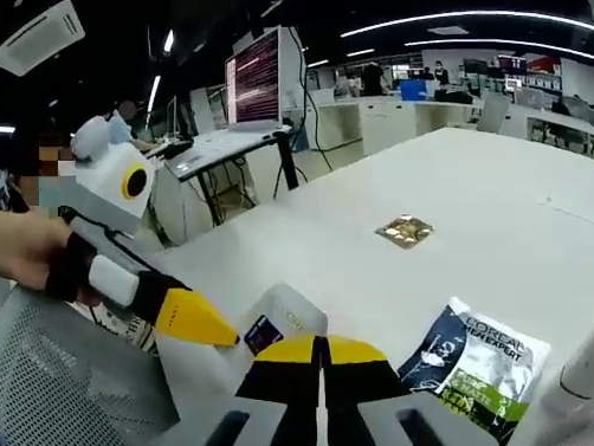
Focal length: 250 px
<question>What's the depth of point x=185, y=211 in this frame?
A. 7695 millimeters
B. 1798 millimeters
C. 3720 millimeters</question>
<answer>B.</answer>
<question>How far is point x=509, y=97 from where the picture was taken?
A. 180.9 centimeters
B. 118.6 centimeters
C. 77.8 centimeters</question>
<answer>B.</answer>
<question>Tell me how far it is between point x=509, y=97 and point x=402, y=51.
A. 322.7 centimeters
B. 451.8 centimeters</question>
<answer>B.</answer>
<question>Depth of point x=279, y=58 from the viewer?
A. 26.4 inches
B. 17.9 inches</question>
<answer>B.</answer>
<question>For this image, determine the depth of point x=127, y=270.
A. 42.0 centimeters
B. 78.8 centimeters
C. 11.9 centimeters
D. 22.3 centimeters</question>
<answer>C.</answer>
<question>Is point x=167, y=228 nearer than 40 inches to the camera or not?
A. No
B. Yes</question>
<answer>A.</answer>
